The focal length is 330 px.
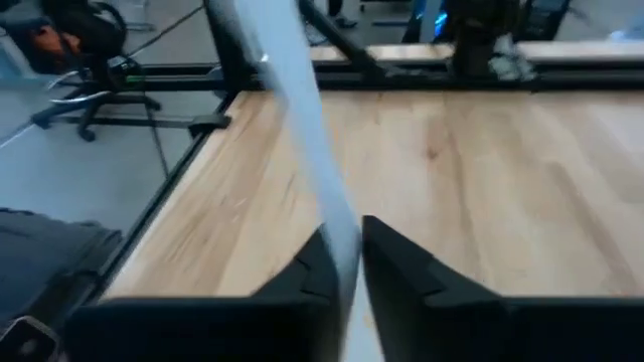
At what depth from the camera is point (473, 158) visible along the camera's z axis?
363mm

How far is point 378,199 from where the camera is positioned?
32.7 centimetres

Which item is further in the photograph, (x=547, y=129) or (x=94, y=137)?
(x=94, y=137)

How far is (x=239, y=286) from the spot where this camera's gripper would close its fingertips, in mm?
188

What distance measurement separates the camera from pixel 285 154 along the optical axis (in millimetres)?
393

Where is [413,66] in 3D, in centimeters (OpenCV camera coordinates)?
(14.5, -17.6, 51.2)

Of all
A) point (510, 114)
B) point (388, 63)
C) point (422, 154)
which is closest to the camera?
point (422, 154)

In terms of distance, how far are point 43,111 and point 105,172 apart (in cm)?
76.6

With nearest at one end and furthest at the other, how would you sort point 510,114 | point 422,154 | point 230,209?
point 230,209 → point 422,154 → point 510,114

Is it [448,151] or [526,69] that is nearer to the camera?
[448,151]

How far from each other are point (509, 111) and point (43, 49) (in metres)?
2.621

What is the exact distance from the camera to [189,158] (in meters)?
0.403

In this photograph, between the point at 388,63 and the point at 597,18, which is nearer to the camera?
the point at 388,63

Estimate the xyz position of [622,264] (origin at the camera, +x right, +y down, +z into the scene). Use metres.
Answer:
(0.237, 0.068, 0.255)

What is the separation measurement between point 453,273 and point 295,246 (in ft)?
0.765

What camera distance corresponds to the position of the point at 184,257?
0.291 m

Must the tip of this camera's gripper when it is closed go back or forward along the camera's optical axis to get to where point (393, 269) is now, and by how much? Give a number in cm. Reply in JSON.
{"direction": "back", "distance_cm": 3.7}

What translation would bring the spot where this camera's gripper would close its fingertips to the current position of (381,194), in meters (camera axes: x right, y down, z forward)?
(0.051, -0.002, 0.223)

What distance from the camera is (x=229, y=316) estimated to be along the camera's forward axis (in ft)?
0.110

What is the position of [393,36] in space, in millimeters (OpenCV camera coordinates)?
(536, -1047, 2398)

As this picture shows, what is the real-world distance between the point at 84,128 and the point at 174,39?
1358 millimetres

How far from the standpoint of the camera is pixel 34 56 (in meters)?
2.069

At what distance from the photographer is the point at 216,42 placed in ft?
1.564

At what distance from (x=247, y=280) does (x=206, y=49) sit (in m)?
2.611

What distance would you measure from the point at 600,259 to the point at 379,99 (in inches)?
12.42

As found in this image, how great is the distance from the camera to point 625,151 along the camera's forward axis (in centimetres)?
35.2

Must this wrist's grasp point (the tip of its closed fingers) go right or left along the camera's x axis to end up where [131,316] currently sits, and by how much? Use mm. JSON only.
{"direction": "left", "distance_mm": 30}
